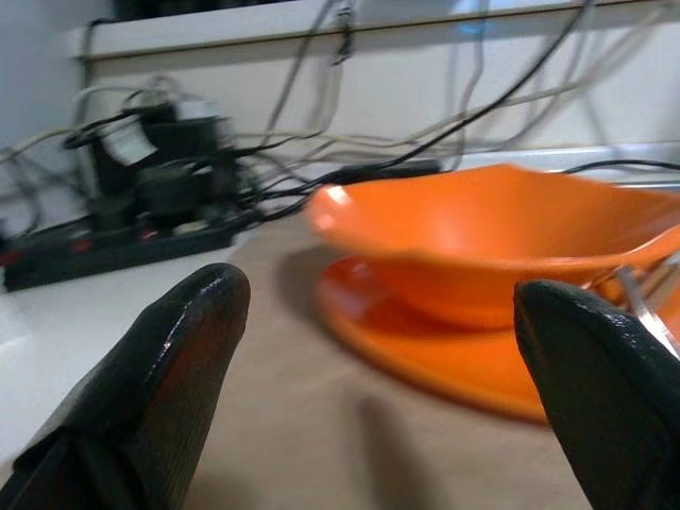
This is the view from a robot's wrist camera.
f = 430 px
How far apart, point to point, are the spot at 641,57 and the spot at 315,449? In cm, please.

61.2

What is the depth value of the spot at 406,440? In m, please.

0.163

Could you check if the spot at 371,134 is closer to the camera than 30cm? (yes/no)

no

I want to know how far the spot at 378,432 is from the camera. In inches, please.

6.6

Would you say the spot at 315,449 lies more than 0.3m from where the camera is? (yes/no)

no

